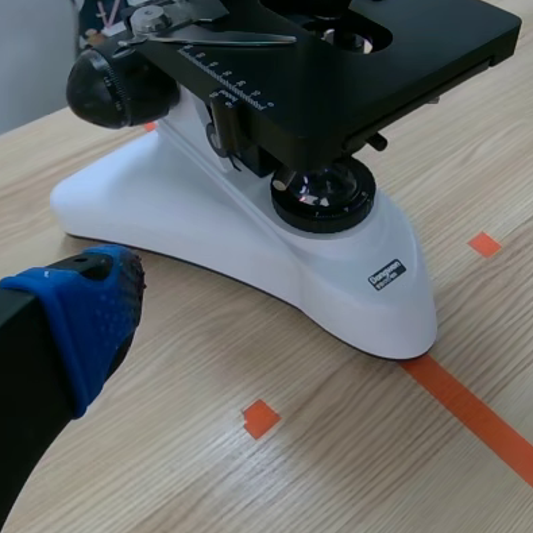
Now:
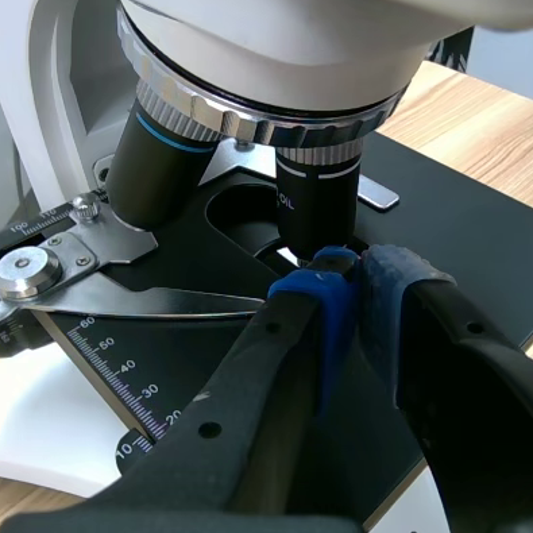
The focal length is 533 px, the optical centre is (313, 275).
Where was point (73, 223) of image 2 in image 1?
[173, 2]
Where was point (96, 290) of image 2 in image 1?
[192, 32]
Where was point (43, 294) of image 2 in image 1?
[160, 32]
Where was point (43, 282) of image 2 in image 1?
[160, 24]
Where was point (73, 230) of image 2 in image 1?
[174, 5]
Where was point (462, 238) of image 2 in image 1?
[428, 15]
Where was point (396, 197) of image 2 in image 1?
out of view
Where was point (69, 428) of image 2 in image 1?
[154, 196]
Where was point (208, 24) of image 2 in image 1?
out of view
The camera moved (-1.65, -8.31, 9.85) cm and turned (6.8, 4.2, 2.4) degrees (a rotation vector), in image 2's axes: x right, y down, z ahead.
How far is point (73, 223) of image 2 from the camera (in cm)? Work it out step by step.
In image 1: (173, 2)
Lens distortion: small
With the camera's turn undone = (173, 2) rotated by (-6.8, -4.2, -2.4) degrees = (129, 79)
Shift in y = 79 - 223 = -144 px
Pixels from centre = 79 - 275 = -196 px
Depth = (focal length * move down - pixels from centre * move ahead) / shift = (533 * (-8.31) - (-196) * 9.85) / (-144) = (-4429.23 - (-1930.6)) / (-144) = -2498.63 / (-144) = 17.4 cm
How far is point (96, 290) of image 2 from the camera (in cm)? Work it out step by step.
In image 1: (192, 32)
Lens distortion: small
With the camera's turn undone = (192, 32) rotated by (-6.8, -4.2, -2.4) degrees = (148, 107)
Shift in y = 107 - 290 = -183 px
Pixels from centre = 107 - 275 = -168 px
Depth = (focal length * move down - pixels from centre * move ahead) / shift = (533 * (-8.31) - (-168) * 9.85) / (-183) = (-4429.23 - (-1654.8)) / (-183) = -2774.43 / (-183) = 15.2 cm
